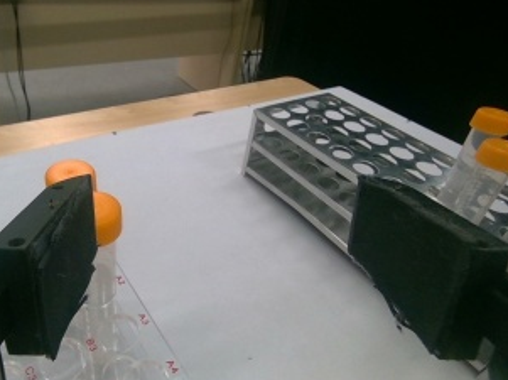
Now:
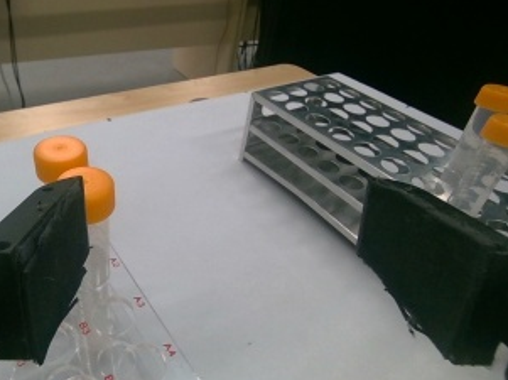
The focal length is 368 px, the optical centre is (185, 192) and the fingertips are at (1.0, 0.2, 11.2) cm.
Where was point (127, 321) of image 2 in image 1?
[132, 338]
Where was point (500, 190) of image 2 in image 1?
[495, 210]
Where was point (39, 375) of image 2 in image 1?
out of view
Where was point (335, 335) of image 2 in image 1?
[333, 350]
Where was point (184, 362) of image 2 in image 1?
[186, 378]
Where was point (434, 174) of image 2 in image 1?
[431, 193]
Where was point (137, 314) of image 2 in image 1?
[141, 331]
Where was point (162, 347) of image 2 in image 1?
[165, 363]
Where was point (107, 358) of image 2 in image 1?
[111, 372]
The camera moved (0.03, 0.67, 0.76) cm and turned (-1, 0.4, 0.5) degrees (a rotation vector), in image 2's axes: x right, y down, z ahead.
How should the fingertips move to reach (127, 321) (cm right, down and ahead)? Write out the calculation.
Match in image 1: (132, 338)
Lens distortion: small
With the camera's turn undone = (132, 338) rotated by (1, -0.4, -0.5) degrees = (131, 331)
Parallax in y = 331 − 321 = 10 px
Pixels from centre = 331 − 192 = 139 px
Depth = (focal length × move down − pixels from centre × move ahead) / parallax = (368 × 0.67 − 139 × 0.76) / 10 = (246.56 − 105.64) / 10 = 140.92 / 10 = 14.1 cm
Right of the camera = (x − centre x) × depth / focal length = (127 − 185) × 14.1 / 368 = -2.2 cm
Down from the camera = (y − centre y) × depth / focal length = (321 − 192) × 14.1 / 368 = 4.9 cm
From the fingertips = (right, down, depth) − fingertips = (-2.2, 4.9, 14.1) − (1.0, 0.2, 11.2) = (-3.2, 4.7, 2.9) cm
Is that point where the fingertips would close? no
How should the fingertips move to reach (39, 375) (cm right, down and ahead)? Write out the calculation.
Match in image 1: out of view, so can't triangulate
Estimated depth ≈ 12.9 cm
Right of the camera = (x − centre x) × depth / focal length = (39 − 185) × 12.9 / 368 = -5.1 cm
Down from the camera = (y − centre y) × depth / focal length = (375 − 192) × 12.9 / 368 = 6.4 cm
From the fingertips = (right, down, depth) − fingertips = (-5.1, 6.4, 12.9) − (1.0, 0.2, 11.2) = (-6.1, 6.2, 1.7) cm
Is that point where the fingertips would close? no
